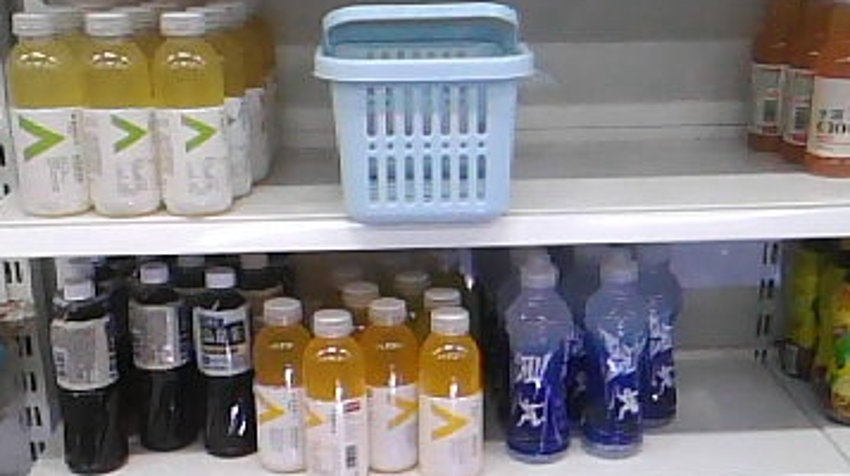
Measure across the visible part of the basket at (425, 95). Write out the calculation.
True size ≈ 19.9 cm
Endpoints: (425, 5), (425, 222)
Size in pixels = 222 - 5 = 217 px
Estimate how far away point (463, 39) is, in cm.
124.5
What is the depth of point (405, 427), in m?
1.118
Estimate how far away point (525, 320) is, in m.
1.130
